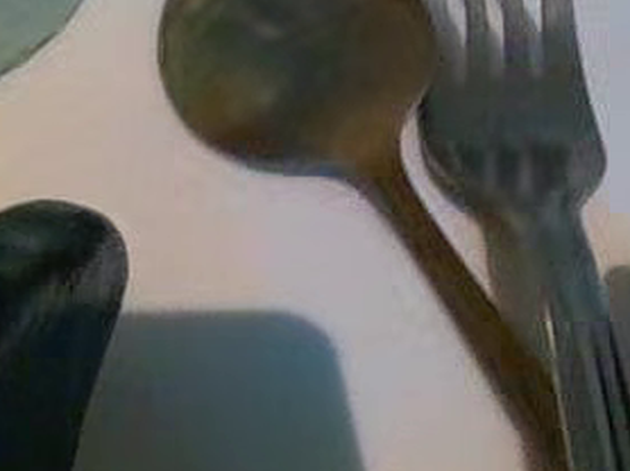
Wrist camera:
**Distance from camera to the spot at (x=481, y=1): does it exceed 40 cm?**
no

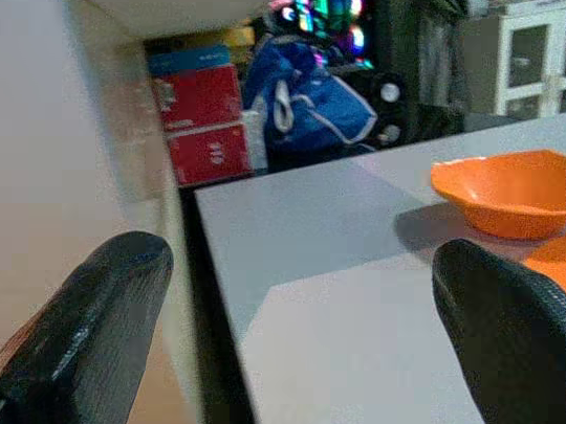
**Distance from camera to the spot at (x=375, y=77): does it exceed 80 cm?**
yes

